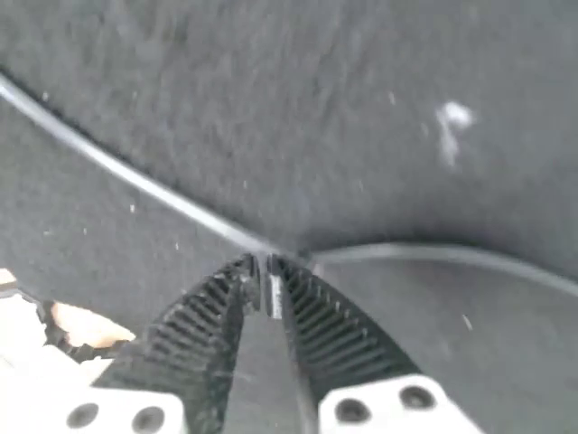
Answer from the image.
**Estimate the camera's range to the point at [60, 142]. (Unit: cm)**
about 13.6 centimeters

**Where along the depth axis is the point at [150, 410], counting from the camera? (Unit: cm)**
about 7.4 centimeters

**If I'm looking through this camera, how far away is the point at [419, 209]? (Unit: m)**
about 0.122 meters

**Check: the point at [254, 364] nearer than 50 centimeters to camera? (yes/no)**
yes

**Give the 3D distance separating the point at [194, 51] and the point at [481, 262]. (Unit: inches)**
about 4.1 inches

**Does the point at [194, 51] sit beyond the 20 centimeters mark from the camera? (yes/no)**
no

